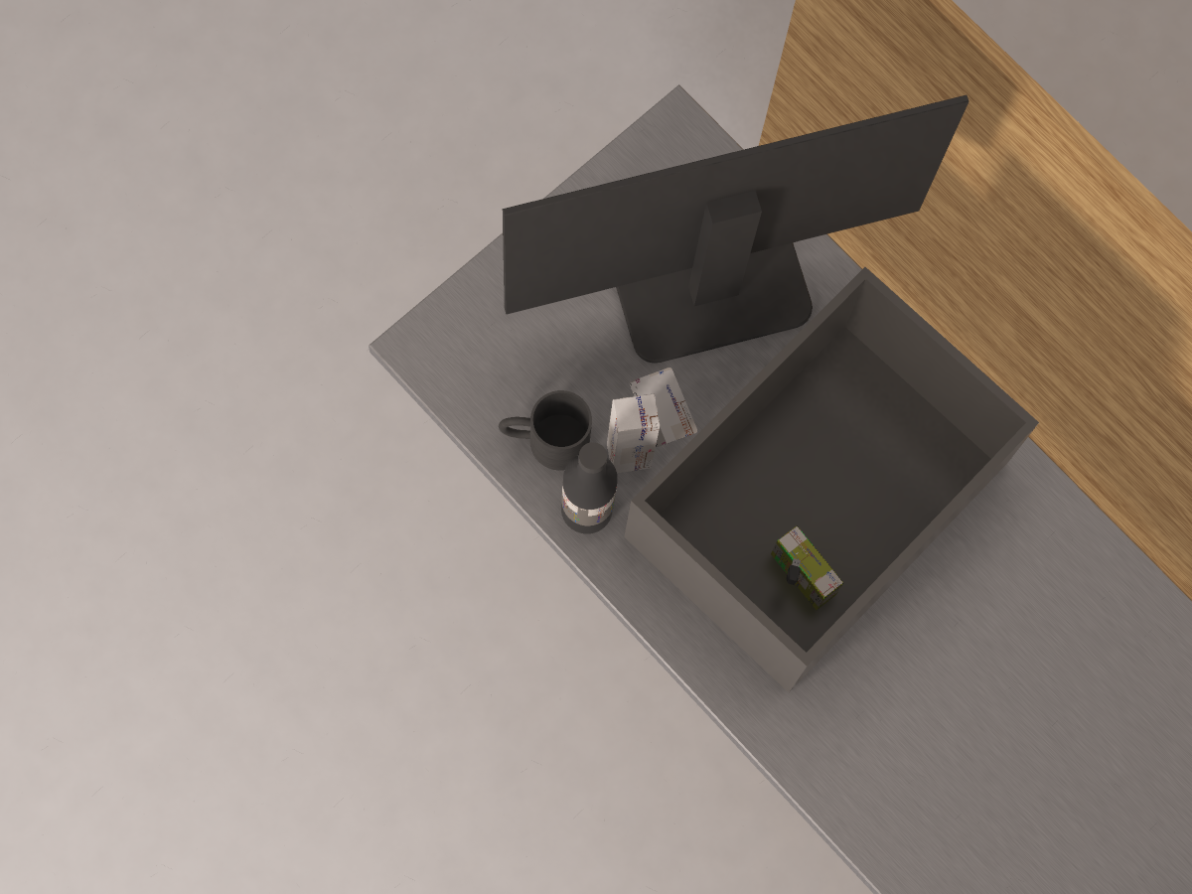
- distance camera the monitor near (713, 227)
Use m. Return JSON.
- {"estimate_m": 2.45}
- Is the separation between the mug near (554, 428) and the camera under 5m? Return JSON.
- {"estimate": true}
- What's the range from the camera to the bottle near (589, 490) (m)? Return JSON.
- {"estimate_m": 2.47}
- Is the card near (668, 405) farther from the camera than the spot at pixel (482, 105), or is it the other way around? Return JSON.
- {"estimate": "spot at pixel (482, 105)"}
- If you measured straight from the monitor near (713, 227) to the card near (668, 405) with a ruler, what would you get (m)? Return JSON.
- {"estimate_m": 0.29}
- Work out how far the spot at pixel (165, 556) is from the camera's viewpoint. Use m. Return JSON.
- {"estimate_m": 3.23}
